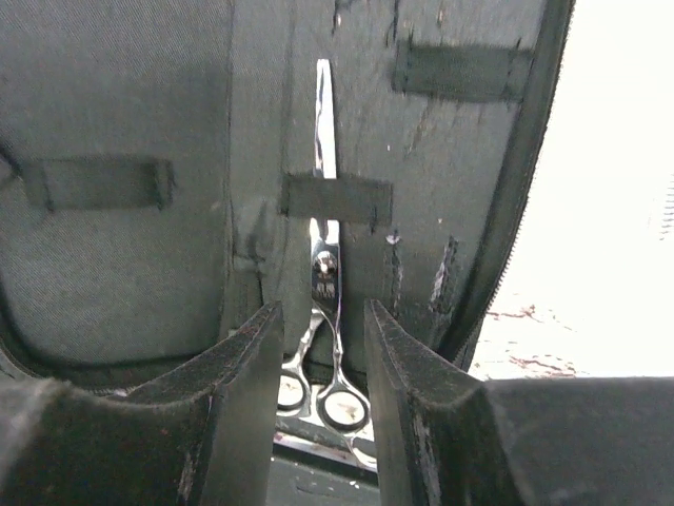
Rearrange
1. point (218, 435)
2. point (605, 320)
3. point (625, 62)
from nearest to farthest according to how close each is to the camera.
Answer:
point (218, 435) → point (625, 62) → point (605, 320)

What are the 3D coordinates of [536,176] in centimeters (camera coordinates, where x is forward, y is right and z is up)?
(14.9, 7.1, 2.9)

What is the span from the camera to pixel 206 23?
0.148m

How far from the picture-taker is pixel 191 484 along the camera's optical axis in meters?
0.059

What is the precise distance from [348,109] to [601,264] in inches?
4.37

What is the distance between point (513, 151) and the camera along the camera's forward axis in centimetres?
14.1

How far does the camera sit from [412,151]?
14.8 cm

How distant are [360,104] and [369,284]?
68 millimetres

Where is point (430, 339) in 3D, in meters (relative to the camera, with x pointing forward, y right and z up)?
(0.172, 0.038, -0.035)

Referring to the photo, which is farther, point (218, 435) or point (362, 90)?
point (362, 90)

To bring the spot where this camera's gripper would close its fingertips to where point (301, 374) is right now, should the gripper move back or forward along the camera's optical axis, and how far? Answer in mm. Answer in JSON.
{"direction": "forward", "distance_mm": 35}

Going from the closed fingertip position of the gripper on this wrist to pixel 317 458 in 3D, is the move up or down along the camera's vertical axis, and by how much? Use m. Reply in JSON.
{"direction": "down", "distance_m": 0.088}

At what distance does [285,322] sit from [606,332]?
0.426ft

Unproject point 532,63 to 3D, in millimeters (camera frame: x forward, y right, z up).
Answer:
(133, 63, 62)

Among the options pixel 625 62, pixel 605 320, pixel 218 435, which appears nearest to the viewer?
pixel 218 435

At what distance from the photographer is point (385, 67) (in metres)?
0.143

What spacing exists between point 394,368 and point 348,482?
0.533 feet

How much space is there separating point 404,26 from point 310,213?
0.073 m

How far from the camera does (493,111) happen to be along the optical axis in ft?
0.458

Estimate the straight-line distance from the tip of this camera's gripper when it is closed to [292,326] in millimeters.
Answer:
34

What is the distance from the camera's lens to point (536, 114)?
13.8 centimetres

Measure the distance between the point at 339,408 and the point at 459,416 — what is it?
0.528 feet

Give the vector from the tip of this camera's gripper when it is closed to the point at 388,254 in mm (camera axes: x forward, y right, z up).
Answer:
(11, 25, 20)

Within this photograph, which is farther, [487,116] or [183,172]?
[183,172]

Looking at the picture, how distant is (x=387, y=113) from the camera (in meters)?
0.147

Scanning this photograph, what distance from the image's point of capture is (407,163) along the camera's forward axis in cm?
14.9

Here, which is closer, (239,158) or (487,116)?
(487,116)
